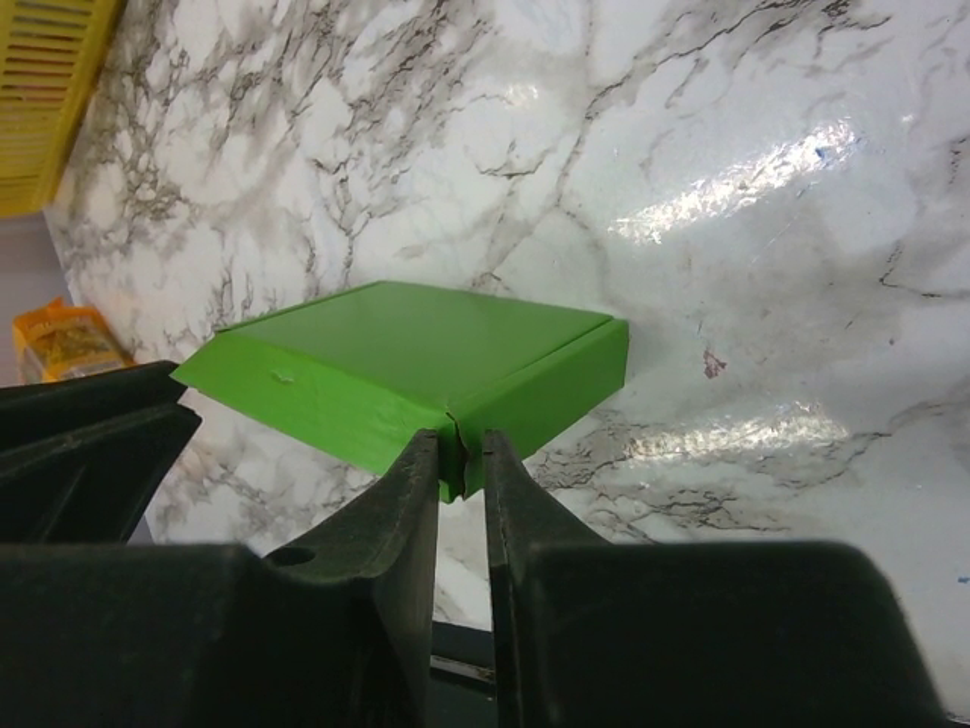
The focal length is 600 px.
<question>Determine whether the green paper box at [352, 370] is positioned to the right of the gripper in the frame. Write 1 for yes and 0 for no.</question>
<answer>0</answer>
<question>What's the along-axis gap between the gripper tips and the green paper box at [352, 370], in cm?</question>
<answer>Around 2.9 cm.</answer>
